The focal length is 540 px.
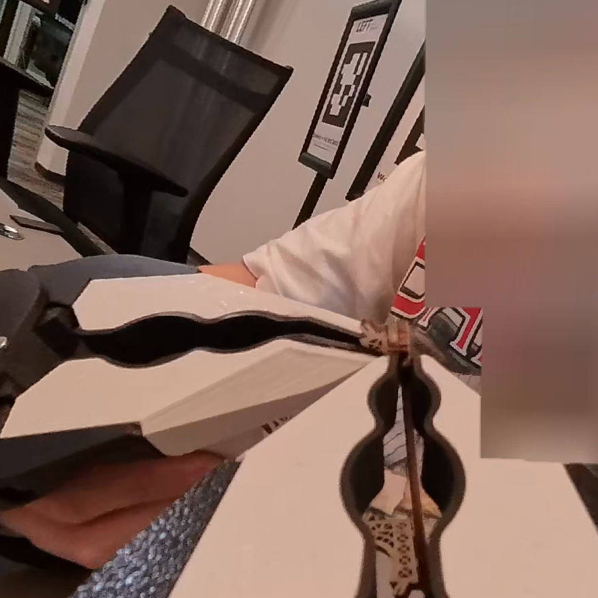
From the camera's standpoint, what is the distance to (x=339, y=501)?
0.083m

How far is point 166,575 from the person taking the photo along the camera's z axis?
0.241ft

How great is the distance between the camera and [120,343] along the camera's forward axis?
0.179m

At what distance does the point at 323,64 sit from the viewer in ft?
11.580

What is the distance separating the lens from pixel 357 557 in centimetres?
7.2

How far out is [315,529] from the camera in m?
0.078

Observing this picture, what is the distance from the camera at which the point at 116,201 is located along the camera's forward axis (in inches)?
55.71

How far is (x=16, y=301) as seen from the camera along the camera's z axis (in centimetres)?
19.6
